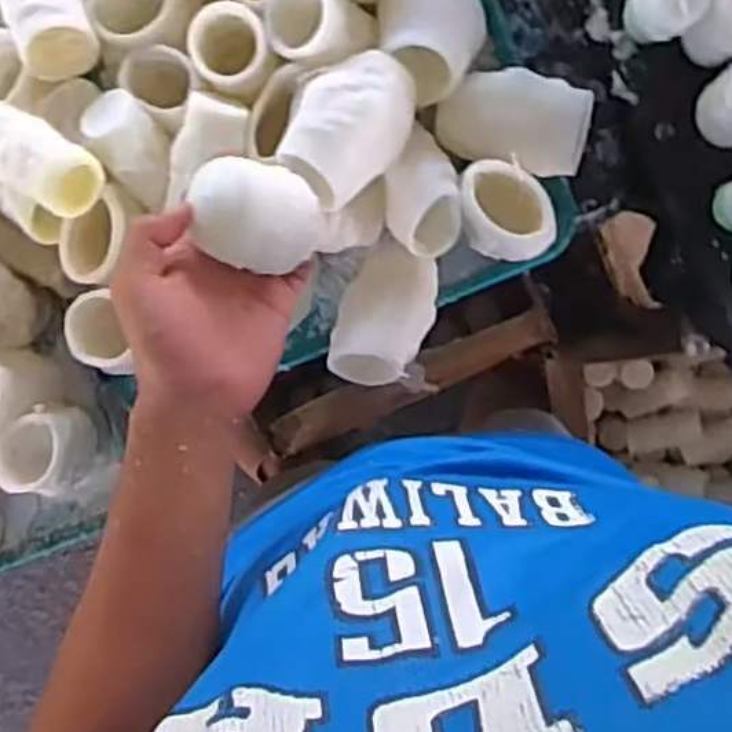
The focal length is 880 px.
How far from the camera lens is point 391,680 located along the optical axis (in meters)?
0.366

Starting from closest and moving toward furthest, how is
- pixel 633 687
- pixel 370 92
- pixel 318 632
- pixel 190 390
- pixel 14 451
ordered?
1. pixel 633 687
2. pixel 318 632
3. pixel 190 390
4. pixel 370 92
5. pixel 14 451

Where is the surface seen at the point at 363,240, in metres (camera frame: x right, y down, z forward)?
(-0.002, -0.102, 0.721)

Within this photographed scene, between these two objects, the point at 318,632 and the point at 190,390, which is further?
the point at 190,390

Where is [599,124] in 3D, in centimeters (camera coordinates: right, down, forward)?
(19.7, -20.4, 75.5)

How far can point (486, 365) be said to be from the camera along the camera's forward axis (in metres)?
1.260

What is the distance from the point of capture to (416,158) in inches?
27.18

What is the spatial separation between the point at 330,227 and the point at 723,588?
1.486 ft

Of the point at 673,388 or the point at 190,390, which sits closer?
the point at 190,390

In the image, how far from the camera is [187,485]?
468mm

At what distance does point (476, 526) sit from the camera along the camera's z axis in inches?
18.19

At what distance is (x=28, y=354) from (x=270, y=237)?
1.294 ft

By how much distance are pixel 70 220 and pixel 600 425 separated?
902 millimetres

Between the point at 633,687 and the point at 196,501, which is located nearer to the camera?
the point at 633,687

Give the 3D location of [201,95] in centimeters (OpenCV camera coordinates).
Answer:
(-12.2, -20.0, 65.9)

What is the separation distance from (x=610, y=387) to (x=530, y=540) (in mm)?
871

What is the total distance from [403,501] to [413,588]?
7.8 centimetres

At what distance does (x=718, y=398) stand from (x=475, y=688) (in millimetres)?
1064

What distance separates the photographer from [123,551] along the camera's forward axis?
46.1 cm

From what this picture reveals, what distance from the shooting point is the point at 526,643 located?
36.6 cm

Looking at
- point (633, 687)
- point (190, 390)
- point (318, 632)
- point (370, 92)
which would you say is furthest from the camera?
point (370, 92)

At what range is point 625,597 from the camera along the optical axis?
35.3cm

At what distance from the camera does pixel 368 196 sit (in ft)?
2.307
